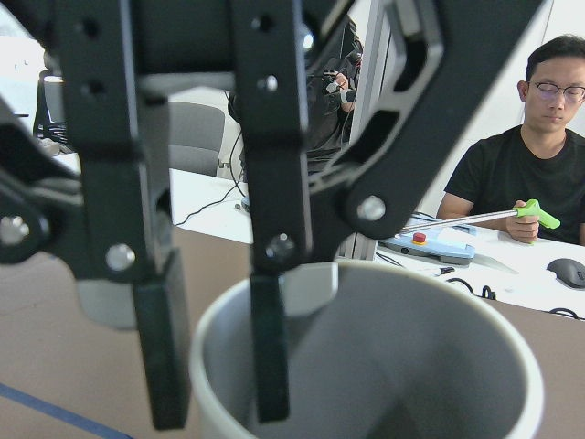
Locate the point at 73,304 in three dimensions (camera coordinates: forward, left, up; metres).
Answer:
(0.495, 0.258, -0.101)

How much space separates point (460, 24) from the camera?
7.3 cm

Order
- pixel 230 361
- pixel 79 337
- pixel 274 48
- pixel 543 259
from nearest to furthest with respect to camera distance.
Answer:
pixel 274 48 < pixel 230 361 < pixel 79 337 < pixel 543 259

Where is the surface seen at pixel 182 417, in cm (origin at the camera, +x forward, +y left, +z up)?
(10.1, 2.7, -4.8)

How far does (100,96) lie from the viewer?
7.2cm

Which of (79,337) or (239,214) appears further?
(239,214)

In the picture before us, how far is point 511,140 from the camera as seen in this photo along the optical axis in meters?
1.371

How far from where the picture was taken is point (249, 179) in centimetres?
7.8

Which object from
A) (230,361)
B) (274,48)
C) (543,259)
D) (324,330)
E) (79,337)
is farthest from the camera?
(543,259)

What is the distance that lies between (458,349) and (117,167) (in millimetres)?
113

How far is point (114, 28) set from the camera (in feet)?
0.229

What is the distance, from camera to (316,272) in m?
0.093

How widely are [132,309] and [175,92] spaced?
4.6cm

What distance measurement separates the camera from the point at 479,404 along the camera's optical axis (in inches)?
4.83

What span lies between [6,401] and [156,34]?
0.399 m

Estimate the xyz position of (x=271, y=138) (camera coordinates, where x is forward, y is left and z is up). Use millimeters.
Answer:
(74, 4, 14)

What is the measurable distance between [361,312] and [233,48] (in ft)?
0.354

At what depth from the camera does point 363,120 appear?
562mm

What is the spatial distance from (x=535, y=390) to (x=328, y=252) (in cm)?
5.9

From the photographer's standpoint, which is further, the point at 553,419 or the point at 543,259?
the point at 543,259

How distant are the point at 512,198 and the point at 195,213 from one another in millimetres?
975

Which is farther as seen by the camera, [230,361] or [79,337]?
[79,337]

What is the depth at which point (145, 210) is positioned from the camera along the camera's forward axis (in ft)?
0.255
